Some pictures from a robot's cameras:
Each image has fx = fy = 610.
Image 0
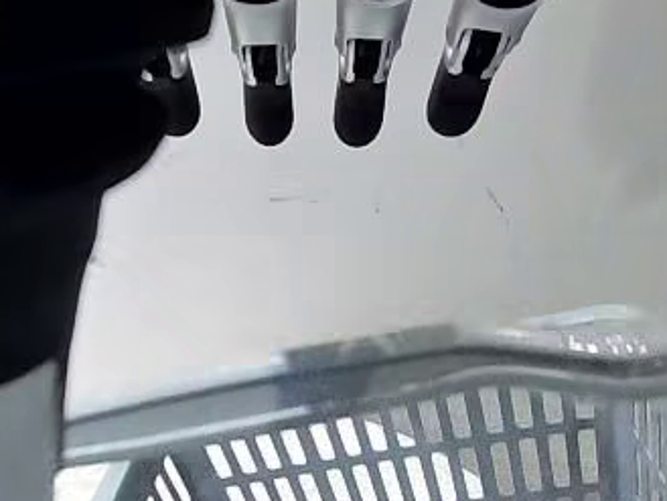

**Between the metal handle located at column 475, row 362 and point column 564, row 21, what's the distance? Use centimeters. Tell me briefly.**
About 35.3 cm, straight-line.

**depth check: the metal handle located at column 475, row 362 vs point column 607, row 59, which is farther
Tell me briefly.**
Point column 607, row 59 is further away.

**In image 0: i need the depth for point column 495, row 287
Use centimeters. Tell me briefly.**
It's 52.4 cm away.

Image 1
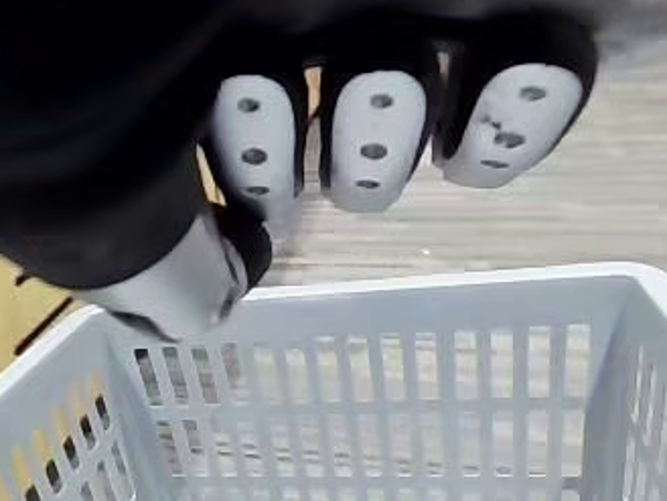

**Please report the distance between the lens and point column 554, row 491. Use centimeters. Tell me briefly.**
Around 30.5 cm.

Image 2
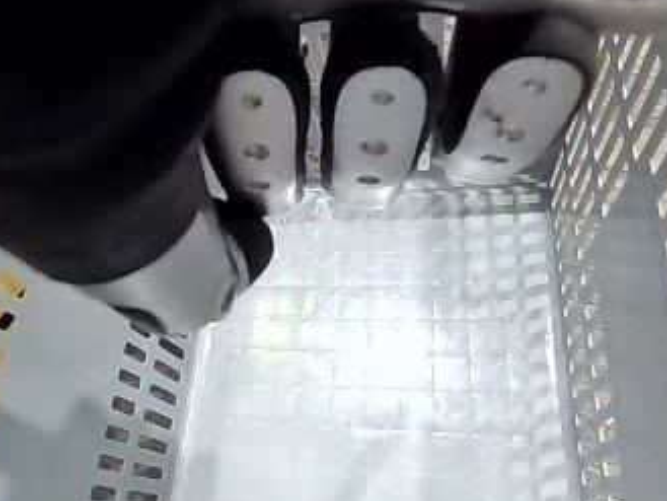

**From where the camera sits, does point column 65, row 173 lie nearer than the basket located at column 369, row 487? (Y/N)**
Y

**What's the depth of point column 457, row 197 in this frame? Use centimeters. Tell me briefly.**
Roughly 39.1 cm.

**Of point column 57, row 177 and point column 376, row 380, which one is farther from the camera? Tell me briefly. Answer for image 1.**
Point column 376, row 380 is deeper.

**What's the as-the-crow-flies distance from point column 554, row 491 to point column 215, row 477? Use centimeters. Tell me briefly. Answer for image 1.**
~16.4 cm

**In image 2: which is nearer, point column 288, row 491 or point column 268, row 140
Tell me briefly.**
Should be point column 268, row 140.

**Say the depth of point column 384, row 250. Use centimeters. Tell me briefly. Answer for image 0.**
Looks like 52.0 cm.

